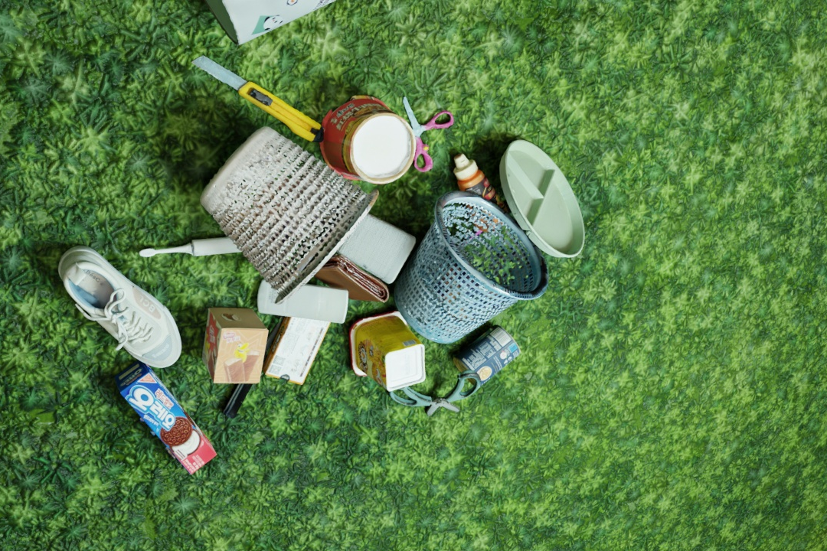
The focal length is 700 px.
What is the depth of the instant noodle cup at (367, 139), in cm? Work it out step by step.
Edge pixels: (319, 142), (416, 142)
Physical size across the view: about 15.1 cm
Apparent size = 416 - 319 = 97 px
Distance from the camera = focal length * physical size / apparent size = 700 * 15.1 / 97 = 109.0 cm
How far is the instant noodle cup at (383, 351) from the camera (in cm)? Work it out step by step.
Edge pixels: (390, 312), (390, 391)
Physical size across the view: about 14.0 cm
Apparent size = 391 - 312 = 79 px
Distance from the camera = focal length * physical size / apparent size = 700 * 14.0 / 79 = 124.1 cm
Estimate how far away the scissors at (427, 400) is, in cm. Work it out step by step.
Edge pixels: (394, 401), (479, 378)
Physical size across the view: about 16.7 cm
Apparent size = sqrt((479 - 394)^2 + (401 - 378)^2) = 88 px
Distance from the camera = focal length * physical size / apparent size = 700 * 16.7 / 88 = 132.8 cm
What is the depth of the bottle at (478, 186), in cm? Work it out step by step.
Edge pixels: (461, 153), (504, 211)
Physical size across the view: about 12.9 cm
Apparent size = sqrt((504 - 461)^2 + (211 - 153)^2) = 72 px
Distance from the camera = focal length * physical size / apparent size = 700 * 12.9 / 72 = 125.4 cm
